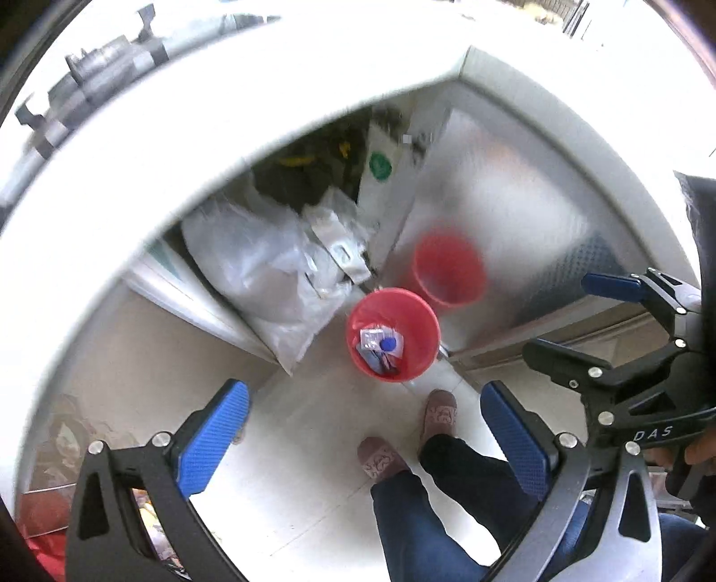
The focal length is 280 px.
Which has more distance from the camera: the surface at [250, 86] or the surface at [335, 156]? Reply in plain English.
The surface at [335, 156] is farther.
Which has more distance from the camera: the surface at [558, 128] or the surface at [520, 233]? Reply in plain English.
The surface at [520, 233] is farther.
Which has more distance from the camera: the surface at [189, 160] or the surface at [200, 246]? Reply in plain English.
The surface at [200, 246] is farther.
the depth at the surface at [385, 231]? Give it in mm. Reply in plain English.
It's about 548 mm away.
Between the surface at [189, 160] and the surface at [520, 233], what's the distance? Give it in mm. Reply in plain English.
I get 358 mm.
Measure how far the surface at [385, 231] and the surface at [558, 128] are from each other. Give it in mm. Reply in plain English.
Roughly 404 mm in a straight line.
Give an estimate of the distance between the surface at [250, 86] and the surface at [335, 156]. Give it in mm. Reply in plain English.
Close to 513 mm.
